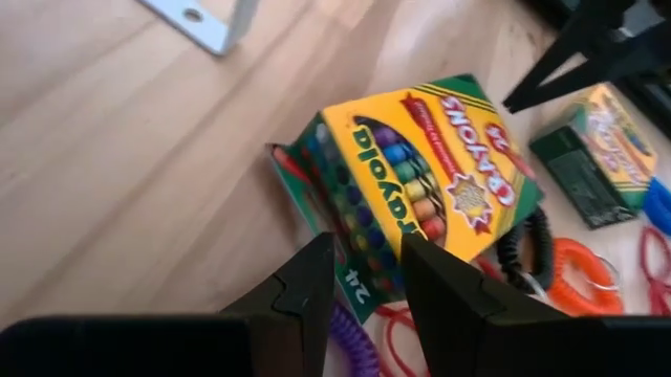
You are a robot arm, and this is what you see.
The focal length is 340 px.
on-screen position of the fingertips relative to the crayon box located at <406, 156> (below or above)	below
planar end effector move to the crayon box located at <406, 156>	right: 0.6in, then up: 1.0in
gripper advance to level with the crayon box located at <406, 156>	0.9in
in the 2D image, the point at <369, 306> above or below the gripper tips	below
